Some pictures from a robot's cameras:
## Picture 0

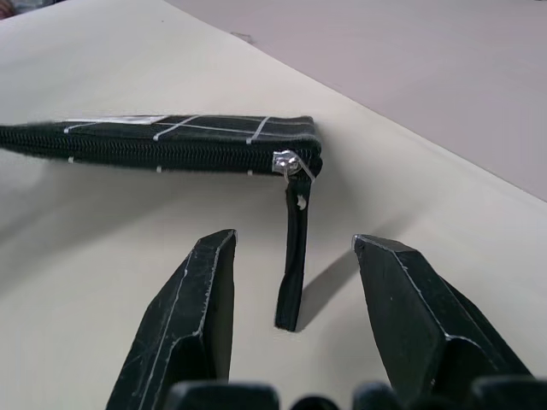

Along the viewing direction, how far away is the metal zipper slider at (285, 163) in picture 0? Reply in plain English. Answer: The depth is 5.2 in.
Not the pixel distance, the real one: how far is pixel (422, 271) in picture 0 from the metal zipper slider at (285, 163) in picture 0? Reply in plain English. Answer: My estimate is 2.9 in.
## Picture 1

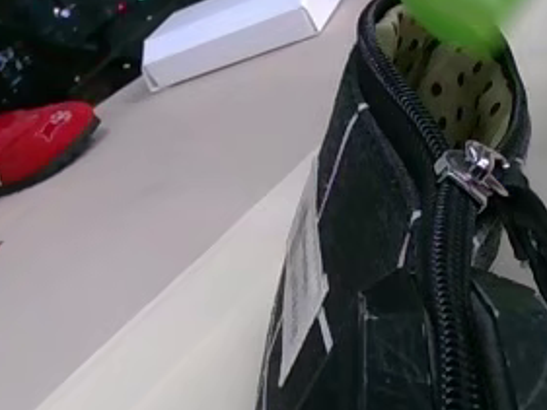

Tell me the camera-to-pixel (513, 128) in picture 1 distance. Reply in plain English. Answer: Roughly 5.3 in from the viewpoint.
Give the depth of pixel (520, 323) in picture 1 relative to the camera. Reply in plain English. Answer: Estimated at 2.8 in.
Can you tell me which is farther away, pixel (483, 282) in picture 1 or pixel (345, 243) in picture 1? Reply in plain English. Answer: It would be pixel (345, 243) in picture 1.
